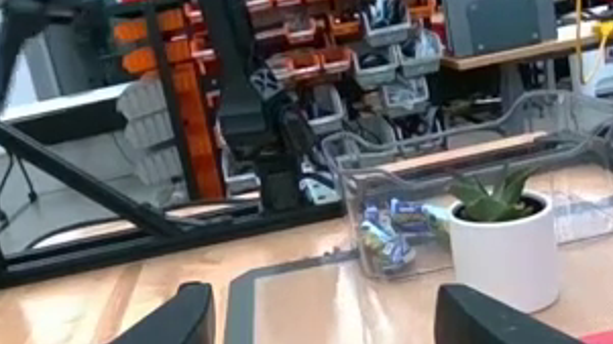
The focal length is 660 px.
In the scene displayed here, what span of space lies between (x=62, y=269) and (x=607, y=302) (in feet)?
1.881

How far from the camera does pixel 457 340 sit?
0.321 feet

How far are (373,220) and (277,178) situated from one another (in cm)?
22.8

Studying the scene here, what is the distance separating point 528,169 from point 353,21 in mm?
1883

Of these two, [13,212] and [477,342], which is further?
[13,212]

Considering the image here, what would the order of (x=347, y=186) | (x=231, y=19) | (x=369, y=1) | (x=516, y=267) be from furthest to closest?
(x=369, y=1)
(x=231, y=19)
(x=347, y=186)
(x=516, y=267)

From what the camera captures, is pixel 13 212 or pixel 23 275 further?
pixel 13 212

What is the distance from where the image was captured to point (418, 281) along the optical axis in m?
0.570

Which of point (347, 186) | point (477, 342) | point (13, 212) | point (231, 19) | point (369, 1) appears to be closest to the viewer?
point (477, 342)

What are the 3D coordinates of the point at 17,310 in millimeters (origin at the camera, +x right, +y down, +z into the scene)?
(-310, 148, 680)

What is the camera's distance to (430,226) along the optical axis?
0.554 metres

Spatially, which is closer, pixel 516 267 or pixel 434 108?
pixel 516 267

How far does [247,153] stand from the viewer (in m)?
0.757

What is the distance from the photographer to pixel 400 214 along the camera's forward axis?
0.554 metres

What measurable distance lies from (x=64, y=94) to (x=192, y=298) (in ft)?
17.425

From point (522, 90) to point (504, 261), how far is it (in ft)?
7.419

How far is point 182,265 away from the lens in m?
0.716

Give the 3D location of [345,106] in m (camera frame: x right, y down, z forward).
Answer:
(0.136, -0.236, 2.435)

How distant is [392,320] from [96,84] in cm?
489.7

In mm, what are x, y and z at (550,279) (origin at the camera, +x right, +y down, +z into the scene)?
(176, 79, 486)

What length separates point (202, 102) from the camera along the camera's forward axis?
8.762ft

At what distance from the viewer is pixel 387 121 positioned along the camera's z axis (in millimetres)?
2411

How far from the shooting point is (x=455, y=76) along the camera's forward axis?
2.518m
